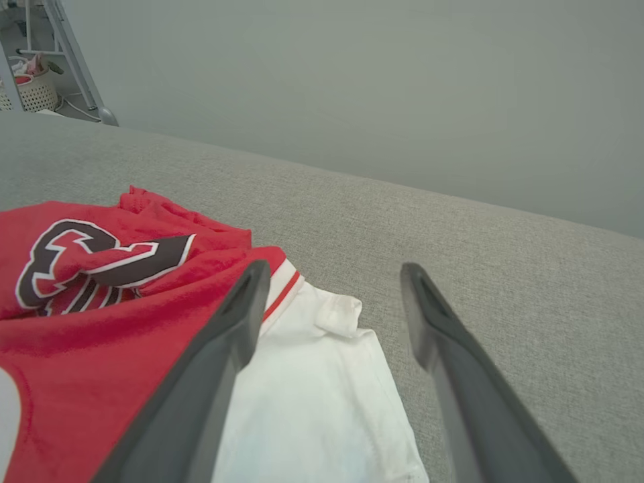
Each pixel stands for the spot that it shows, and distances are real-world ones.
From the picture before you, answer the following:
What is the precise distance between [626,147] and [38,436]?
24.24 inches

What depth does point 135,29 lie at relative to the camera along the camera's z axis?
1.884 ft

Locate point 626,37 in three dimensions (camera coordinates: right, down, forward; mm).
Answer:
(326, -218, 333)

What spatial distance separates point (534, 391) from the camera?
191 mm

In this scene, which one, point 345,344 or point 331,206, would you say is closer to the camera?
point 345,344

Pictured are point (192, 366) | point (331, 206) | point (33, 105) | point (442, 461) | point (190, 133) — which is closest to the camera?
point (192, 366)

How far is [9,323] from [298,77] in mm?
471

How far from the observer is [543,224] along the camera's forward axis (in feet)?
1.060

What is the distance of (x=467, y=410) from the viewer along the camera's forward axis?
0.066 m

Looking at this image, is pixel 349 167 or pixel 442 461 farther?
pixel 349 167

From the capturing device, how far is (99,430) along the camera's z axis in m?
0.160

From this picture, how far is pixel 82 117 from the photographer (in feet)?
4.137

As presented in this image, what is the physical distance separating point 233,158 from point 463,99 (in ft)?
1.030

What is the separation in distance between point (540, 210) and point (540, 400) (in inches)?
15.61

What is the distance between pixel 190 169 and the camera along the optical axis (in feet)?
1.161

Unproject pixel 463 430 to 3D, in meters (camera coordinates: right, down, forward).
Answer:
(0.028, 0.038, 0.065)

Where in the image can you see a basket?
(25, 86)

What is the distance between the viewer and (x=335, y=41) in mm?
457
